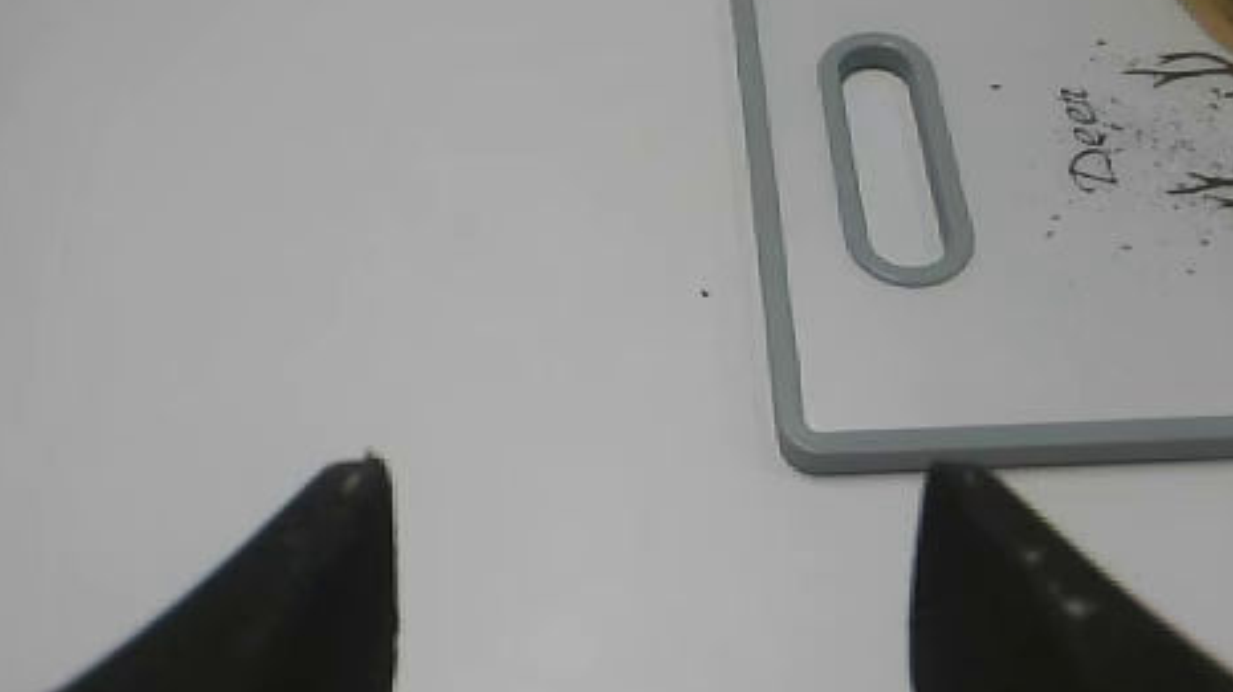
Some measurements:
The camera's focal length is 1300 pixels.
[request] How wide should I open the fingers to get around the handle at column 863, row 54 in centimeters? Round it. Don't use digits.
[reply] Four centimetres
